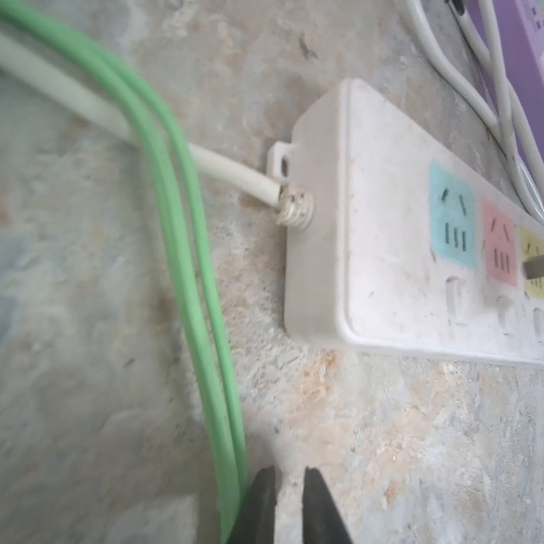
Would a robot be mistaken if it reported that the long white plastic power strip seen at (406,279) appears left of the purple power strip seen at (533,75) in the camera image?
No.
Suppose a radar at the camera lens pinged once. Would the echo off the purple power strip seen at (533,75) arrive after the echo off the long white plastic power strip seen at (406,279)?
Yes.
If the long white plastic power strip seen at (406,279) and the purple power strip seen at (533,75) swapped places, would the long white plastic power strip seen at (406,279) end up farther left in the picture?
No.
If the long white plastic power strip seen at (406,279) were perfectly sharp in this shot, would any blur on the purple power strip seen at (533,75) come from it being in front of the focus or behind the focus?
Behind the focus.
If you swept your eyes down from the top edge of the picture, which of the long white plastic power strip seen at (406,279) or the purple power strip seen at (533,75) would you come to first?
The purple power strip.
